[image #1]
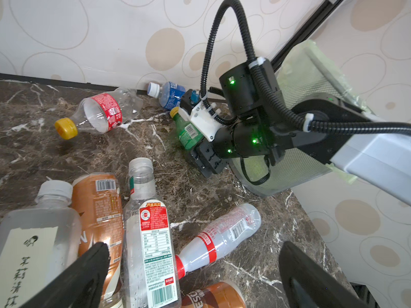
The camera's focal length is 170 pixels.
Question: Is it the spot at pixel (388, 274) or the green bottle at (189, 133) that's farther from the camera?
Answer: The spot at pixel (388, 274) is deeper.

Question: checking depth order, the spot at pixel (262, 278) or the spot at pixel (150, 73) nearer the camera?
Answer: Looks like the spot at pixel (262, 278).

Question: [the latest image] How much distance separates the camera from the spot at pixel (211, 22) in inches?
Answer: Its depth is about 16.9 inches.

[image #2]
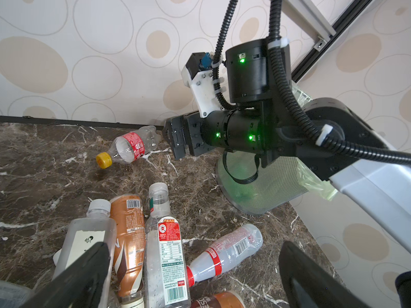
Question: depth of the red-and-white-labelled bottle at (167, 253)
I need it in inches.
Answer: I'd estimate 10.9 inches.

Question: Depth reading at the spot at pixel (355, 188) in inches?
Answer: That's 7.1 inches.

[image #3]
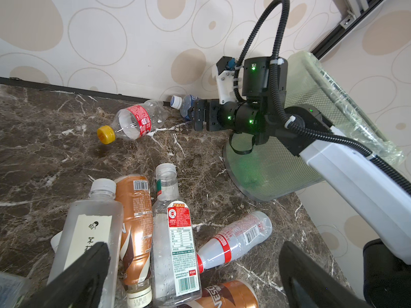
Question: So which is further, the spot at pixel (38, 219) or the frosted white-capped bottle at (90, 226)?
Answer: Farther: the spot at pixel (38, 219)

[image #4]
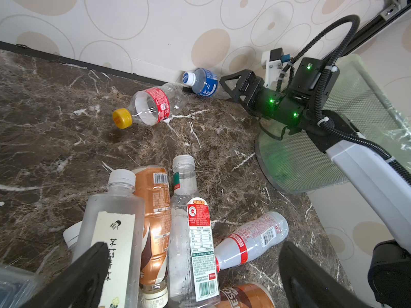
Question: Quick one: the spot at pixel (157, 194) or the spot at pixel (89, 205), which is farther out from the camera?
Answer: The spot at pixel (157, 194) is farther.

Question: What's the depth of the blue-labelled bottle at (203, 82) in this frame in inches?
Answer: The blue-labelled bottle at (203, 82) sits about 17.8 inches away.

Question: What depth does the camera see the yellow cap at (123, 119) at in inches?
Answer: Maybe 10.4 inches.

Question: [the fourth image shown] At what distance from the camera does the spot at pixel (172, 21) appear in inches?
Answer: 13.6 inches or so.

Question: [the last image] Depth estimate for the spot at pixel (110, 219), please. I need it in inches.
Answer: Depth: 6.0 inches.

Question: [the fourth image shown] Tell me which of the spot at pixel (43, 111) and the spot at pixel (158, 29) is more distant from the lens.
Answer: The spot at pixel (158, 29) lies farther out.

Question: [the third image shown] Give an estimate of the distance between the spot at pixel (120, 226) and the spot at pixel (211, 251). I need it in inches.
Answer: The distance is about 7.0 inches.

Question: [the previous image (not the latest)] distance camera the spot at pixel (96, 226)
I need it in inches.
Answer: Roughly 6.8 inches from the viewpoint.

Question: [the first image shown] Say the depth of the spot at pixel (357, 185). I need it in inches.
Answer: It's roughly 22.3 inches from the lens.

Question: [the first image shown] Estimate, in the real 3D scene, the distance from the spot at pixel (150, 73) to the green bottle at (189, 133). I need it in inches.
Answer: The distance is about 8.5 inches.

